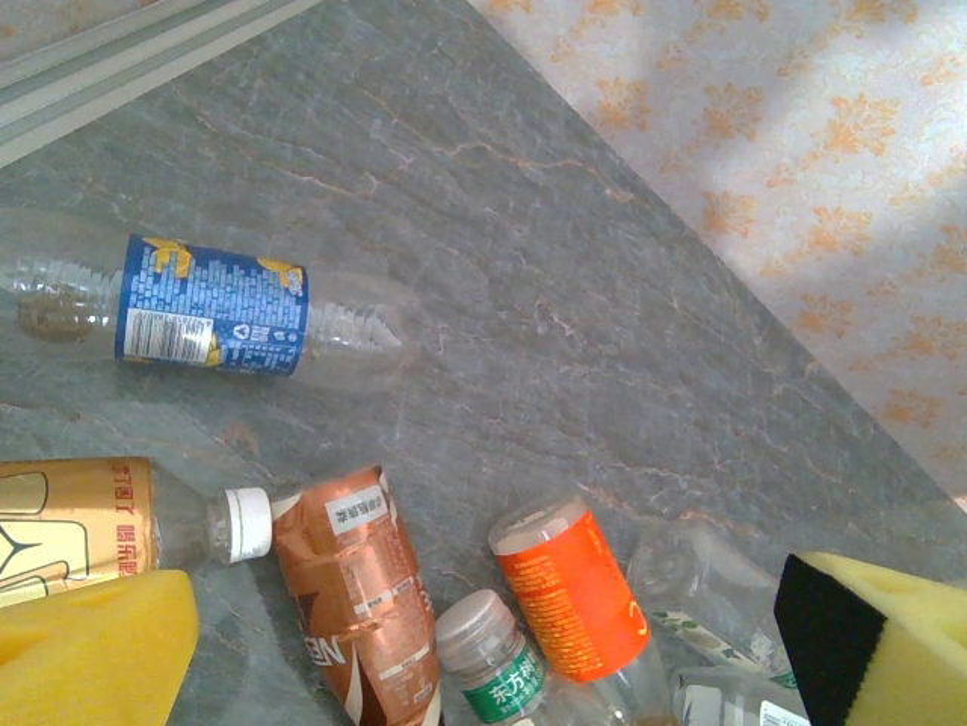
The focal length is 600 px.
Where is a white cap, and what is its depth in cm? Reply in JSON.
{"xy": [250, 513], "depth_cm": 24.6}
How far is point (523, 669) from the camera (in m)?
0.280
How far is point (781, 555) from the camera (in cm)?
48.0
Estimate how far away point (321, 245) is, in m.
0.365
